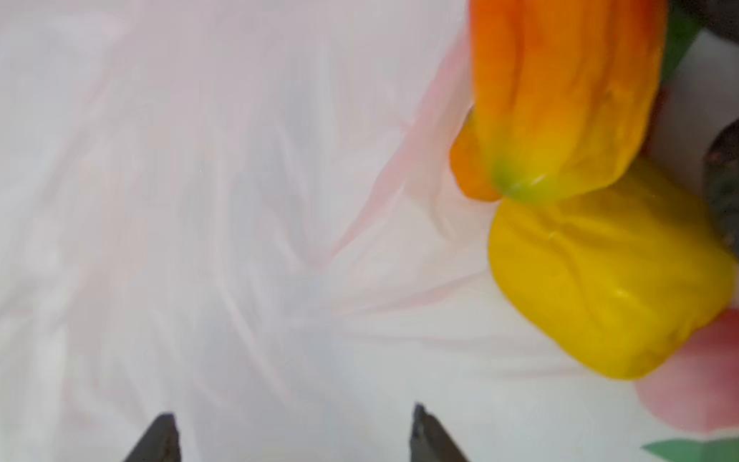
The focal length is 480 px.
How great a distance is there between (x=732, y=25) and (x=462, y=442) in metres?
0.178

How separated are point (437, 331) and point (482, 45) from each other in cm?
13.1

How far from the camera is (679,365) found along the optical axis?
19.8 centimetres

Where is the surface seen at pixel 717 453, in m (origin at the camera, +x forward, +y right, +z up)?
(0.190, 0.112, -0.067)

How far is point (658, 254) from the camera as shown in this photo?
0.163 m

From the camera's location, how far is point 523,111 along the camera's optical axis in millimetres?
141

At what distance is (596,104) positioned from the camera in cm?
13.6

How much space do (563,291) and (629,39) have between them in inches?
3.06

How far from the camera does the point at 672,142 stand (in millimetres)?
200

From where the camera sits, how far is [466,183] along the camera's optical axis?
22.4 cm

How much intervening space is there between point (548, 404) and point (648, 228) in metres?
0.086

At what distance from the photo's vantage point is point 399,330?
0.800 ft

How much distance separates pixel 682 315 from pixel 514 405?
0.080 m

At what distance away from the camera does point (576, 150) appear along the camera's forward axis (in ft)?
0.457

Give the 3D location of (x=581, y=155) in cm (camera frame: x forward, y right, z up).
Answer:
(14.0, 5.6, 2.0)

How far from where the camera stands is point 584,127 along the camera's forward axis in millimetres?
136

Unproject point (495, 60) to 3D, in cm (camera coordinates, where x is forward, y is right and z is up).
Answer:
(14.3, 3.5, 4.7)
